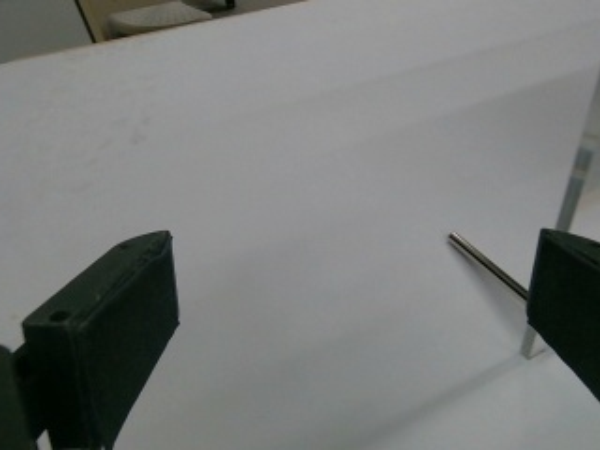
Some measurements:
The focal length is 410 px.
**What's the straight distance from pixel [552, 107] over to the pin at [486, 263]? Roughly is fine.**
7 inches.

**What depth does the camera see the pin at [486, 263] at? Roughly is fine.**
8 inches.

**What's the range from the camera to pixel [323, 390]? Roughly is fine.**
7 inches.

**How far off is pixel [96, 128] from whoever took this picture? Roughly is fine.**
12 inches.

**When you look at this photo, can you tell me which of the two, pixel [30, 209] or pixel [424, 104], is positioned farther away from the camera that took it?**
Pixel [424, 104].

